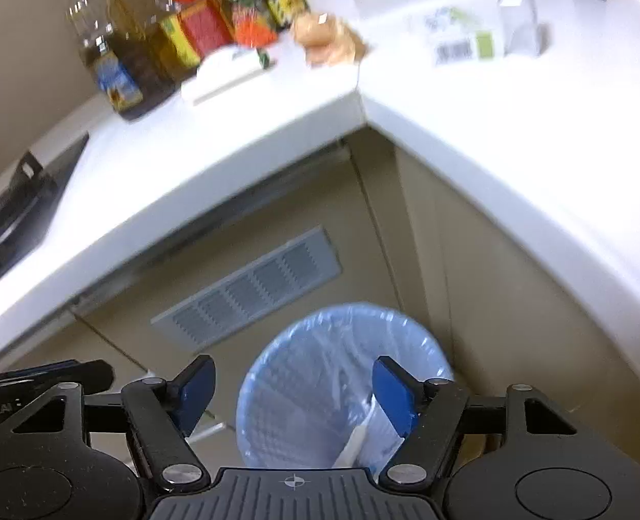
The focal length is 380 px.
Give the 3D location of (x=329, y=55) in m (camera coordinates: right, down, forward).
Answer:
(0.014, -0.220, 0.371)

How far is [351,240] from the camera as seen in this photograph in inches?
17.80

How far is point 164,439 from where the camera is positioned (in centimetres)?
6.4

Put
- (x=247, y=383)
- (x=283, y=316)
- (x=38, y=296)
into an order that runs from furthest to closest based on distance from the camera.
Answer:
1. (x=283, y=316)
2. (x=247, y=383)
3. (x=38, y=296)

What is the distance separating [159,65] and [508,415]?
65.9cm

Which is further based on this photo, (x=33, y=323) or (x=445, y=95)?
(x=33, y=323)

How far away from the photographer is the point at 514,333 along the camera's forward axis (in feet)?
1.011

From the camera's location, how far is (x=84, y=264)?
12.49 inches

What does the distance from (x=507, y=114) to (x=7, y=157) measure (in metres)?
1.005

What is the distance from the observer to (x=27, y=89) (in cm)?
61.5

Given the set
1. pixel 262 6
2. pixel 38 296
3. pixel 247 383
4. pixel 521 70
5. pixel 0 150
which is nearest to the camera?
pixel 521 70

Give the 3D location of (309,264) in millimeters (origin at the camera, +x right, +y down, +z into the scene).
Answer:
(-12, 5, 451)

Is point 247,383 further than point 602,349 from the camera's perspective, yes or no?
Yes

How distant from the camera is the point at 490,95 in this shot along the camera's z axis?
0.801 feet

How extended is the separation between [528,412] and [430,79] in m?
0.285

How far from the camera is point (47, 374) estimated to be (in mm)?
147

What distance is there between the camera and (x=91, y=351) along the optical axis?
0.404 m

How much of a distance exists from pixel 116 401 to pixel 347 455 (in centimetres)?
52.0

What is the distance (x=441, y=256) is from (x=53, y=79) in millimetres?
856

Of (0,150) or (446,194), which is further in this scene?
(0,150)

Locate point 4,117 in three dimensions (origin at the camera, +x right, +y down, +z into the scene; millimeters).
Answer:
(-724, -346, 621)

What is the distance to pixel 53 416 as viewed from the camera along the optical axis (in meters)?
0.069

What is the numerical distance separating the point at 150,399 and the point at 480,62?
1.128ft
